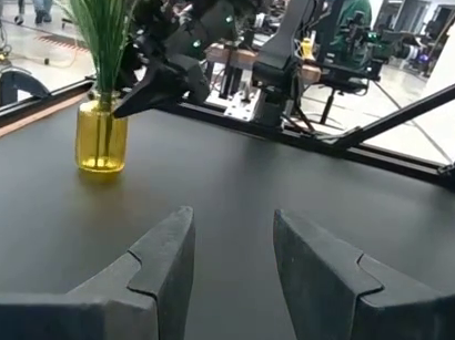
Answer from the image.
Prompt: Estimate how far the vase sits to the left or right of the gripper tips. Report lengths in centimetres. Roughly is fine. Count right as positive.
Response: -14

Prompt: how far ahead along the gripper direction is the vase
Report lengths in centimetres. Roughly is fine.
Response: 31

